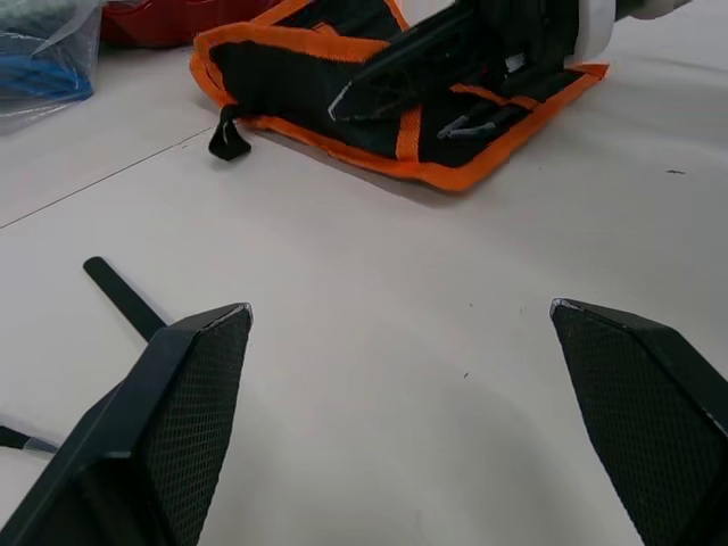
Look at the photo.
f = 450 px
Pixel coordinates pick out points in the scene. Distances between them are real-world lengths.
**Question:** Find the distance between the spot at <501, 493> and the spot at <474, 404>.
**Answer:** Approximately 26mm

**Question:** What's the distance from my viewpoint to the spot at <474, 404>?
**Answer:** Approximately 132mm

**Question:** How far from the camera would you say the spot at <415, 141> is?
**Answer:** Approximately 205mm

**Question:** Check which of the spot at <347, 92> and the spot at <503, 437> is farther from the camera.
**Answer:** The spot at <347, 92>

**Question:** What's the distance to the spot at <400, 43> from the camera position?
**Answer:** Approximately 189mm

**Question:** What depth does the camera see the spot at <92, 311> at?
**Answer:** Approximately 182mm

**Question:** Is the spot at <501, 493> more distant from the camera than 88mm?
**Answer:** Yes

